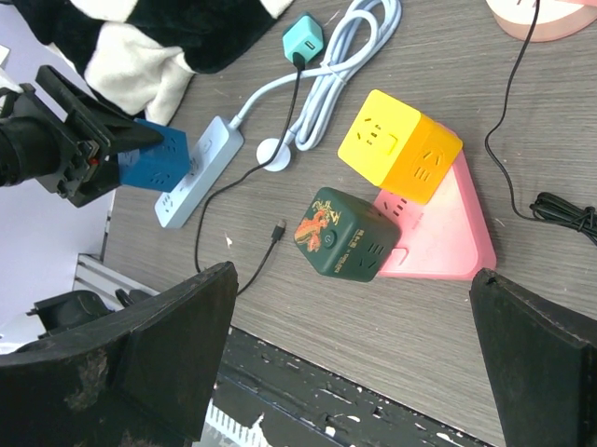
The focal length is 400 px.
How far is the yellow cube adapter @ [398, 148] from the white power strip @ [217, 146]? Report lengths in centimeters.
30.2 centimeters
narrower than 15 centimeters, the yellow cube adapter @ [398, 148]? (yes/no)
Yes
